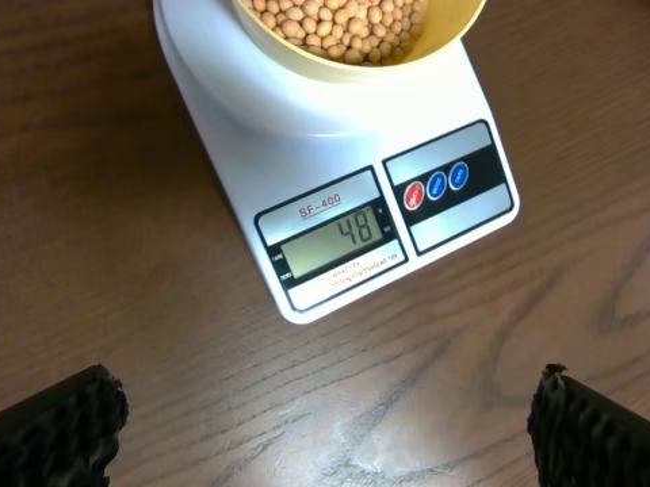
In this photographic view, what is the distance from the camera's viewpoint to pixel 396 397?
0.812 ft

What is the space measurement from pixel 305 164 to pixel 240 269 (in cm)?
6.5

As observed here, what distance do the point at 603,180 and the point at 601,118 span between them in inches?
1.64

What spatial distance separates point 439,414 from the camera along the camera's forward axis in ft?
0.83

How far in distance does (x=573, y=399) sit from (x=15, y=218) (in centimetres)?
24.1

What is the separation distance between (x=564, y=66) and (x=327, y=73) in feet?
0.64

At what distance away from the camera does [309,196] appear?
0.22 m

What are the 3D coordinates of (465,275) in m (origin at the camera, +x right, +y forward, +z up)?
(0.083, 0.260, -0.019)

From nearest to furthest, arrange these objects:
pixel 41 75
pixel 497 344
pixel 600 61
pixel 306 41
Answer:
pixel 306 41 → pixel 41 75 → pixel 497 344 → pixel 600 61

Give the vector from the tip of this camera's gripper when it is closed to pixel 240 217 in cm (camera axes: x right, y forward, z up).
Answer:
(-4.2, 11.9, 4.7)

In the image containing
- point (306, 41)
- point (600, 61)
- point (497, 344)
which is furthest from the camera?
point (600, 61)

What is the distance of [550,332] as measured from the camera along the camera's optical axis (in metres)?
0.27

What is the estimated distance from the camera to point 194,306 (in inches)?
9.01

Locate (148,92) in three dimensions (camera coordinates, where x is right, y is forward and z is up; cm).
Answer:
(-9.2, 23.0, 7.9)

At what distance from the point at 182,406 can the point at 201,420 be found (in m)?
0.01

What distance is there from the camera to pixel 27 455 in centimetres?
7.0

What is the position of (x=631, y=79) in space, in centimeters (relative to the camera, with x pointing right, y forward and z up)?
(20.8, 29.2, 11.2)

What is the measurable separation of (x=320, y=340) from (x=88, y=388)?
6.37 inches

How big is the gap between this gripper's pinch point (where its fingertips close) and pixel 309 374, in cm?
14.9

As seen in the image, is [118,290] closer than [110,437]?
No

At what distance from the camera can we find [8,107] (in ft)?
0.71

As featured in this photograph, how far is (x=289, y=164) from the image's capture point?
0.22 m

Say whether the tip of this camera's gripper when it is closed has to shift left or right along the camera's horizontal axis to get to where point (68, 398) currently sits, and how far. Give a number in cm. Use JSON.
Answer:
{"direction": "left", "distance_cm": 4.8}

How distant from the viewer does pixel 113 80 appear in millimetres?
226

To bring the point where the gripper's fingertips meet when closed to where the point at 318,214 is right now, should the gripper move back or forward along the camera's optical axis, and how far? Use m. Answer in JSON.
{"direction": "forward", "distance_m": 0.128}

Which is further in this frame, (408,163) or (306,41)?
(408,163)

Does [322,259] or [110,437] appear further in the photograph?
[322,259]
